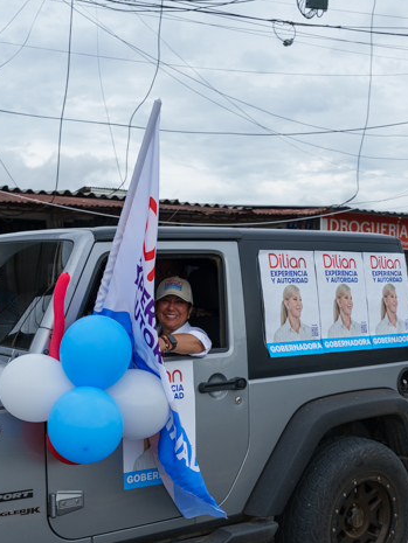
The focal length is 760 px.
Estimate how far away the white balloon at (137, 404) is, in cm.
293.9
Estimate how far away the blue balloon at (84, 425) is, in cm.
271.1
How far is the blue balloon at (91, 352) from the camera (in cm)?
276.6
